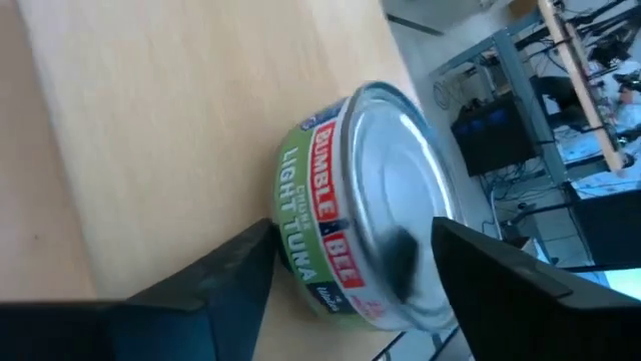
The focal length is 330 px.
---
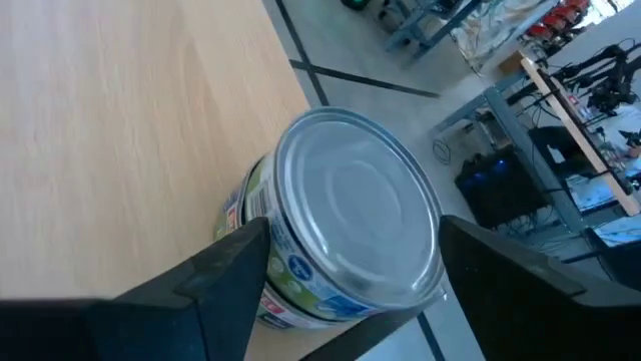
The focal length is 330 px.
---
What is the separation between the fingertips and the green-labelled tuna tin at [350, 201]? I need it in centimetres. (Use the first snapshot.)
2.8
